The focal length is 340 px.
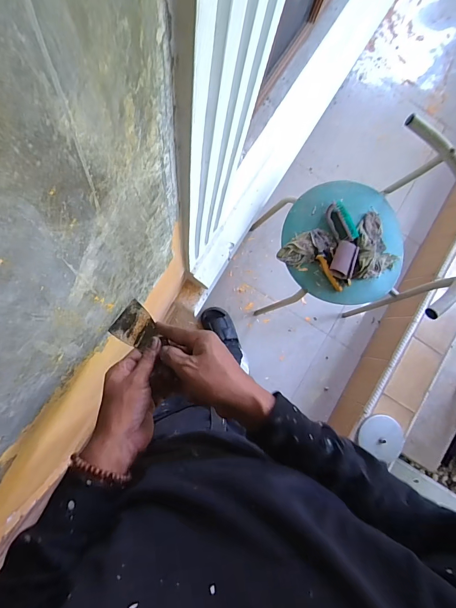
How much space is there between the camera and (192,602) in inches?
8.44

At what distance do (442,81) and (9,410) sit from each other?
7.012ft

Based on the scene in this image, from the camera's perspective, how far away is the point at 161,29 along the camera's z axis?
18.9 centimetres

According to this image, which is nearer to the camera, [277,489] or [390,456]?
[277,489]

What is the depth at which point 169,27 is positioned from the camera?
0.20 metres

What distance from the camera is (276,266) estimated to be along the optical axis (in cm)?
141.4

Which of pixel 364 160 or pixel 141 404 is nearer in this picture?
pixel 141 404

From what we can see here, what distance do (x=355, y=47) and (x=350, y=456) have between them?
140.7 cm

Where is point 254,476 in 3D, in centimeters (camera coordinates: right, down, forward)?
(2.5, 16.0, 31.4)

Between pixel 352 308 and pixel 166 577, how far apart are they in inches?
50.96

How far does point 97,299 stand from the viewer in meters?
0.38

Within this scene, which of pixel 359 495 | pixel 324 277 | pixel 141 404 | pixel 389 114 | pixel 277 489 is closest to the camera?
pixel 277 489

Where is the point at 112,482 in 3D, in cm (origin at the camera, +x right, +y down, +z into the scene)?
(-12.2, 18.8, 35.6)

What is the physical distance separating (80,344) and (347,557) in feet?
1.11

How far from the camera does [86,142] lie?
18.5 centimetres

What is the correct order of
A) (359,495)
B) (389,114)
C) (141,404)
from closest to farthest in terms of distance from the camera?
(359,495), (141,404), (389,114)

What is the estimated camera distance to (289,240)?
1022mm

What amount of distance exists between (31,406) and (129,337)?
0.15m

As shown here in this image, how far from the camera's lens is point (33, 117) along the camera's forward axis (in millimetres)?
142

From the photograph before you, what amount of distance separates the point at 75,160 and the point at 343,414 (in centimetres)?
132.0

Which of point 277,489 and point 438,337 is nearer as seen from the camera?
point 277,489

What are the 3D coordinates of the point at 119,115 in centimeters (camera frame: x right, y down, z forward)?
(-6.5, -11.2, 20.1)

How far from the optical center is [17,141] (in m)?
0.14
